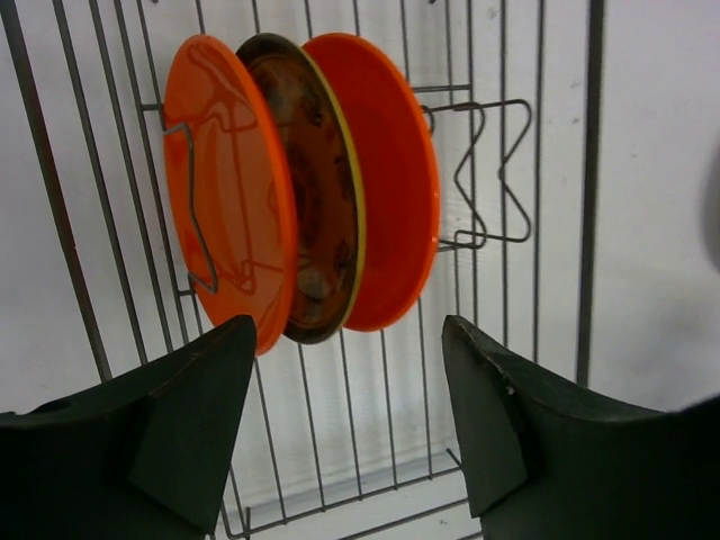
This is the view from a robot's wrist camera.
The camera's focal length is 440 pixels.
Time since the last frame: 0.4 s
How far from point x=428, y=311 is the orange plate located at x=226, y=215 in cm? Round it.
Around 19 centimeters
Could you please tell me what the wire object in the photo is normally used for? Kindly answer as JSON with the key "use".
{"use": "holding dishes while they dry or are stored"}
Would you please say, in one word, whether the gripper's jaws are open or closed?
Open
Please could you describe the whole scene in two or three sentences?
Three round dishes, two orange and one dark brown with a yellow rim, stand side by side in a metal wire rack. The rack rests on a pale, slightly marked surface. Two dark gripper fingers reach in from the bottom of the view.
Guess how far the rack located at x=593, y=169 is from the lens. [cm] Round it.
Around 36 centimeters
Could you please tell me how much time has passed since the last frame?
0.4 seconds
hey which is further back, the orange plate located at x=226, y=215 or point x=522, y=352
Point x=522, y=352
